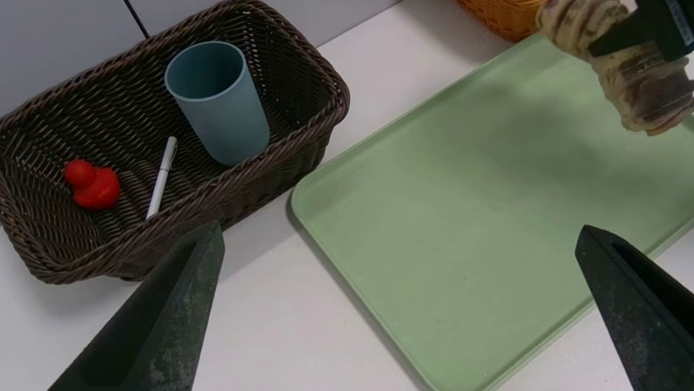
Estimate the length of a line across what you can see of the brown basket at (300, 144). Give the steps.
True span ≈ 30.2 cm
Edges: (7, 237), (317, 50)
Span in the image = √((317 - 7)² + (237 - 50)²) = 362 px
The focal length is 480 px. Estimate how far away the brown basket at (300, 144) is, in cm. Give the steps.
Depth = focal length · true span / span in the image = 480 · 30.2 / 362 = 40.0 cm
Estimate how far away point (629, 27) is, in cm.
33.1
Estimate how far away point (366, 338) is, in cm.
41.5
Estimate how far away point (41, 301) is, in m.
0.47
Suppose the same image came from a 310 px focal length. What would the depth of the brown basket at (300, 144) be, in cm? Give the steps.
Depth = focal length · true span / span in the image = 310 · 30.2 / 362 = 25.9 cm
